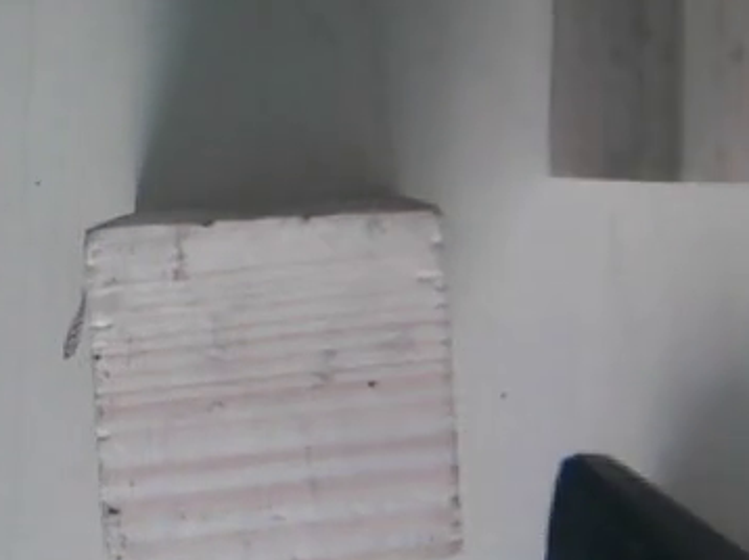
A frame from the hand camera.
Gripper-to-smallest cube at x=273, y=350 alignment offset, please. (Unit: centimeters) Use a full sentence.
Answer: Along its own axes, the gripper should go toward the smallest cube at x=273, y=350 by 0.6 centimetres to the right and 0.9 centimetres up.
Robot, how far forward along the approach axis is the smallest cube at x=273, y=350 from your fingertips, in centimeters? Use a full sentence.
Answer: The forward distance from the fingertips along the approach axis to the smallest cube at x=273, y=350 is 2.5 centimetres.
